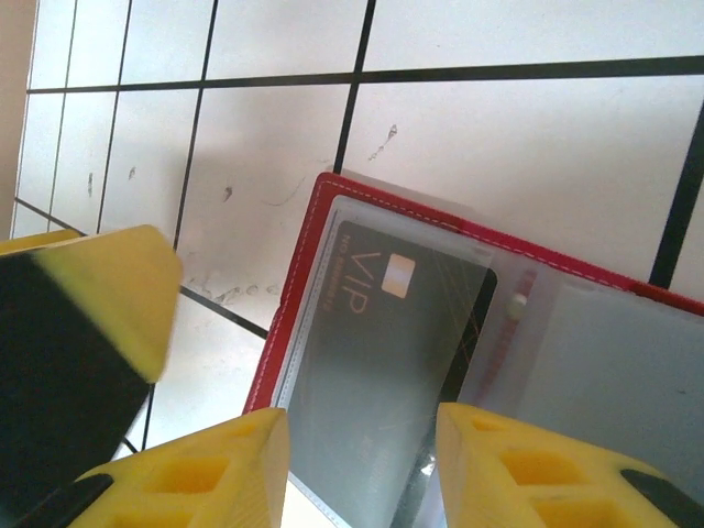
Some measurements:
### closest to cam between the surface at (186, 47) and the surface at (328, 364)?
the surface at (328, 364)

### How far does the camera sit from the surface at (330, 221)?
about 14.4 cm

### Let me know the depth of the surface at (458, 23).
about 12.5 cm

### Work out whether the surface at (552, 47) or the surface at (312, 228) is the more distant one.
the surface at (312, 228)

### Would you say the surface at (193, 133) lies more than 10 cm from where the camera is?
yes

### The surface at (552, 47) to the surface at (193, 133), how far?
about 16.7 cm

